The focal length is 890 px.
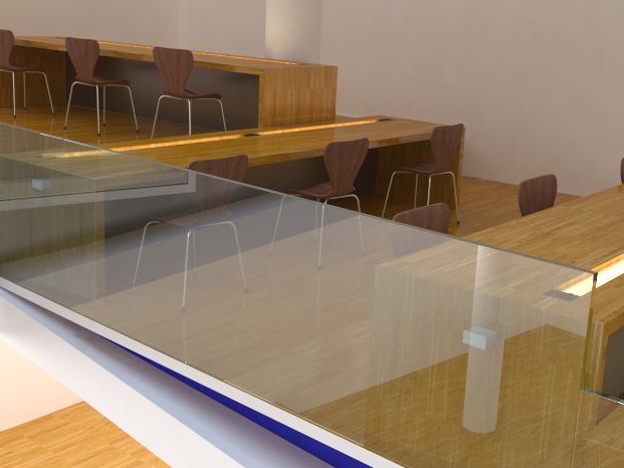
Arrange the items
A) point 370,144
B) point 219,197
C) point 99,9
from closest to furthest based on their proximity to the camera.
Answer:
point 219,197
point 370,144
point 99,9

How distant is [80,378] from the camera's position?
4.03 meters

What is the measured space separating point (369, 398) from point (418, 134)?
10.8ft

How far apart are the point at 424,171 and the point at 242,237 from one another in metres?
2.88

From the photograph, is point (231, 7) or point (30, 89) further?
point (231, 7)

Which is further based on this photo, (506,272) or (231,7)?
(231,7)

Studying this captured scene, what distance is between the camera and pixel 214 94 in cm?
611

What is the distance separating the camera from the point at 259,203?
10.2 feet

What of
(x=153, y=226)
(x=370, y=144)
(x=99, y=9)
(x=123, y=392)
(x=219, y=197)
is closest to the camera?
(x=219, y=197)

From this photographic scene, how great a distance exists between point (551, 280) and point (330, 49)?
21.5 ft

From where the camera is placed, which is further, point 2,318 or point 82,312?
point 2,318

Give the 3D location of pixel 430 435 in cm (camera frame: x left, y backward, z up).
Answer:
(-36, -271, -62)

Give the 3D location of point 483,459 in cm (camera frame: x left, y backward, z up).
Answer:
(-50, -259, -66)

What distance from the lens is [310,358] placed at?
3.04 metres

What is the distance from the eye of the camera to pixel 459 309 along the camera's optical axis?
8.41ft

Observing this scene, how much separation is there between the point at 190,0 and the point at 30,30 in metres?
1.86

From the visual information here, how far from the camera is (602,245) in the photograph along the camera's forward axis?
10.5 feet

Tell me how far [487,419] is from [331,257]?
2.38ft

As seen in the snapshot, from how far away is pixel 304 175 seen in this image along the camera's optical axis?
6.20 meters

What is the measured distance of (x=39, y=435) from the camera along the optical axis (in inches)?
359

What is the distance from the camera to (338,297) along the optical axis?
2.90 metres

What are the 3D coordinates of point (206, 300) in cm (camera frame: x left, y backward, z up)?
(40, -339, -25)

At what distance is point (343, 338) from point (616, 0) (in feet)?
16.1
